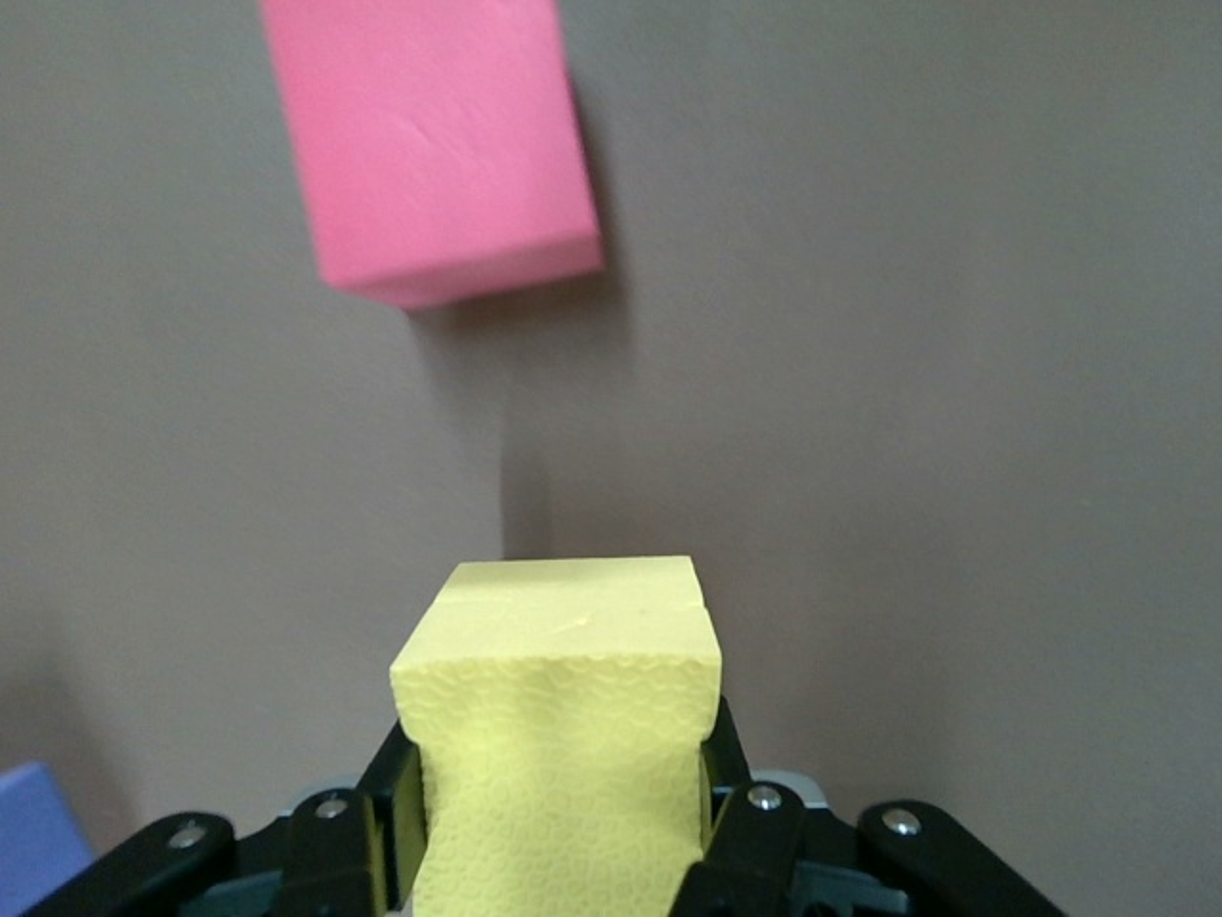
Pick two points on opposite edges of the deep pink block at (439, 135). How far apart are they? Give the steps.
Actual size: about 5.9 cm
Opposite edges: (296, 162), (574, 110)
Size in pixels = sqrt((574 - 296)^2 + (162 - 110)^2) = 283 px
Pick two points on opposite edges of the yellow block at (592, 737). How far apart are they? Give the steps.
Actual size: about 5.4 cm
Opposite edges: (411, 737), (705, 737)
Size in pixels = 705 - 411 = 294 px
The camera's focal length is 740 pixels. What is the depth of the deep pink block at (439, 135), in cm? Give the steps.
Depth = focal length * actual size / size in pixels = 740 * 5.9 / 283 = 15.4 cm
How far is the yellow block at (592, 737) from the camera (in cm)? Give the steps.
Depth = focal length * actual size / size in pixels = 740 * 5.4 / 294 = 13.6 cm
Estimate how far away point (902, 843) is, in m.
0.101
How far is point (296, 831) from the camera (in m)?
0.108
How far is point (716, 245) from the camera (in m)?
0.212
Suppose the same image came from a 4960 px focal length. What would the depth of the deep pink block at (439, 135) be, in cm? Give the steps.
Depth = focal length * actual size / size in pixels = 4960 * 5.9 / 283 = 103.4 cm
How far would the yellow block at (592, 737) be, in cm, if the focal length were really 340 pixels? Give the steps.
Depth = focal length * actual size / size in pixels = 340 * 5.4 / 294 = 6.2 cm
